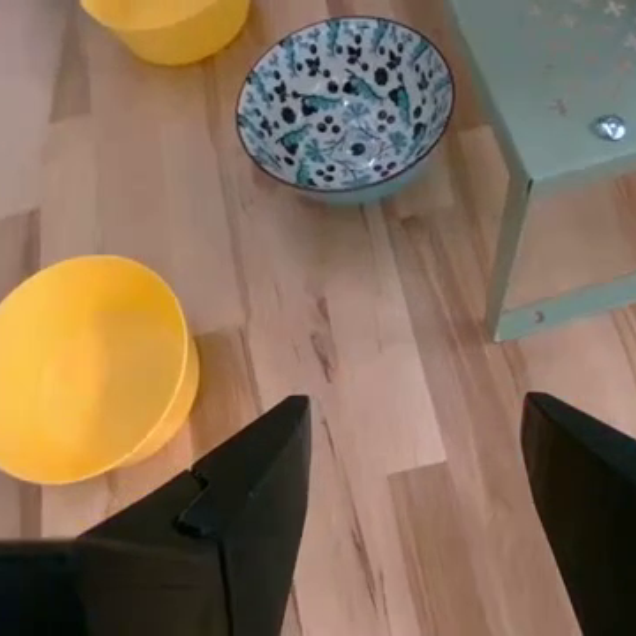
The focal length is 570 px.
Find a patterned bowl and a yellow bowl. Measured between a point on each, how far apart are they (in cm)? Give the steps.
Patterned bowl: pixel (345, 105), depth ≈ 36.0 cm
Yellow bowl: pixel (82, 368), depth ≈ 33.2 cm
Difference across the image ≈ 22.3 cm
Depth difference = 36.0 - 33.2 = 2.8 cm
Distance = √(difference across the image² + depth difference²) = √(22.3² + 2.8²) = 22.5 cm
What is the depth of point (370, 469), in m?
0.297
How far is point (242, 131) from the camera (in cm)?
31.2
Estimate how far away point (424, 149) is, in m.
0.299
